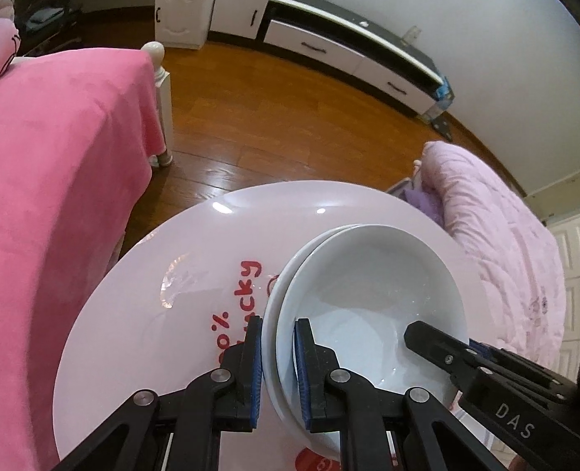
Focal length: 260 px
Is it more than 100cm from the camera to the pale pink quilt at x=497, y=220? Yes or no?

no

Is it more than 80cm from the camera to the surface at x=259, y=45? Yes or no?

yes

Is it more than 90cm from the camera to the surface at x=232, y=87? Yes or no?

yes

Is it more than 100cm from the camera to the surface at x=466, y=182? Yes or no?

no

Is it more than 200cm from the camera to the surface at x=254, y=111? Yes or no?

no

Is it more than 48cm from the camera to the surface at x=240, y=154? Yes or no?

yes

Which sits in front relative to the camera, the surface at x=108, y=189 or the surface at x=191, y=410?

surface at x=191, y=410

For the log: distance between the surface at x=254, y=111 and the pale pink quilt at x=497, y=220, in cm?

116.4

